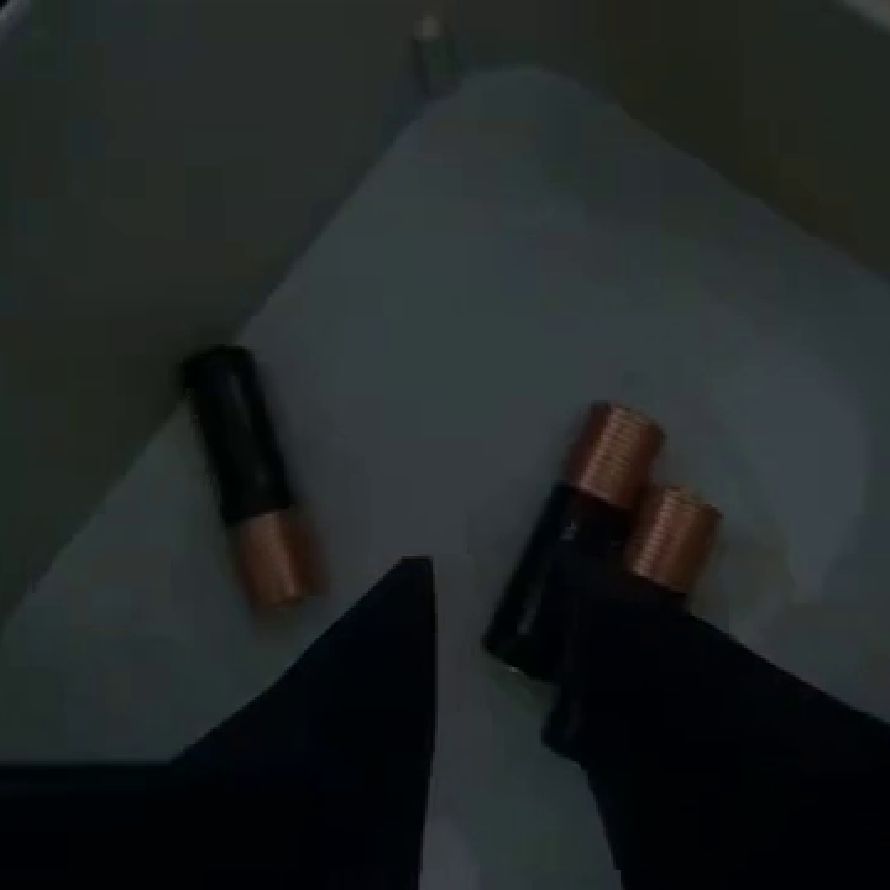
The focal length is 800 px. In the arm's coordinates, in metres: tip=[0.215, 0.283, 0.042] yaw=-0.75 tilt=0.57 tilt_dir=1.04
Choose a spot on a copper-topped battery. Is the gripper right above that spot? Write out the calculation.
Copper-topped battery: pixel (678, 520)
Going straight down, the gripper lands at: (511, 598)
Error right in the picture ≈ 0.028 m
Error up in the picture ≈ 0.012 m
Picture right, in the arm's axes = (cos(yaw), sin(yaw)) = (cos(-0.75), sin(-0.75)) = (0.732, -0.682)
Picture up, in the arm's axes = (-sin(yaw), cos(yaw)) = (0.682, 0.732)
Move = error right × picture right + error up × picture up = 0.028 × (0.732, -0.682) + 0.012 × (0.682, 0.732) = (0.029, -0.010) m
New position = tip + move = (0.215, 0.283) + (0.029, -0.010) = (0.244, 0.273) m
Distance to move = √(0.029² + (-0.010)²) = 0.031 m
Lined up (within 0.02 m)? 0.031 ≥ 0.02, so no
